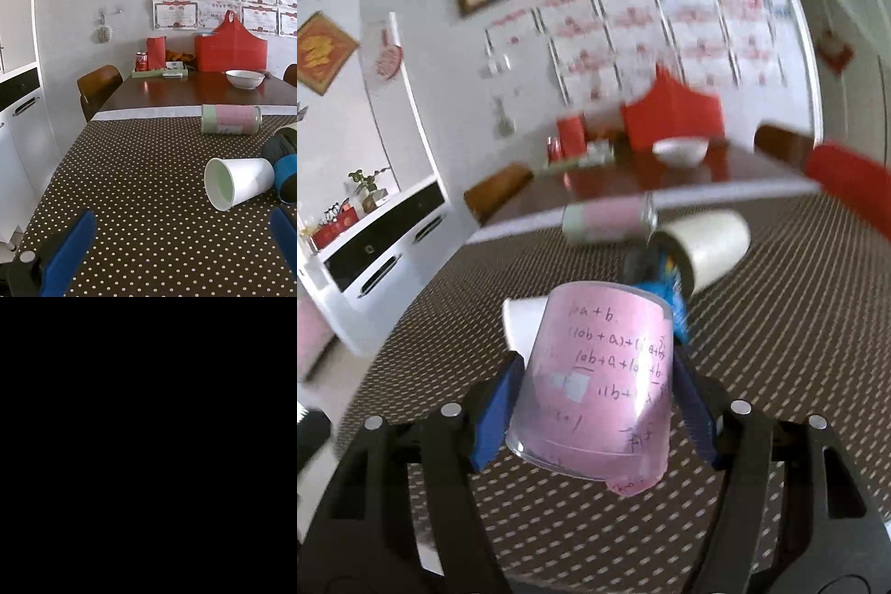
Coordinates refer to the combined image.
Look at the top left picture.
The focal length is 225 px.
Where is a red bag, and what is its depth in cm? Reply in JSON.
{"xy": [231, 47], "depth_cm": 114.4}
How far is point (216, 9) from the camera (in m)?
1.212
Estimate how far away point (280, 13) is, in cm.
122.0
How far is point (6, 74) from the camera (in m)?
0.930
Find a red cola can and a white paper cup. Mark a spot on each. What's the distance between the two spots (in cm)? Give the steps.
Red cola can: at (141, 61), depth ≈ 117.1 cm
White paper cup: at (237, 182), depth ≈ 27.5 cm
Difference in the image plane ≈ 60.1 cm
Depth difference = 117.1 - 27.5 = 89.6 cm
Distance = √(difference in the image plane² + depth difference²) = √(60.1² + 89.6²) = 107.9 cm
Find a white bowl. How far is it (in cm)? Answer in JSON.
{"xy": [245, 78], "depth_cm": 85.0}
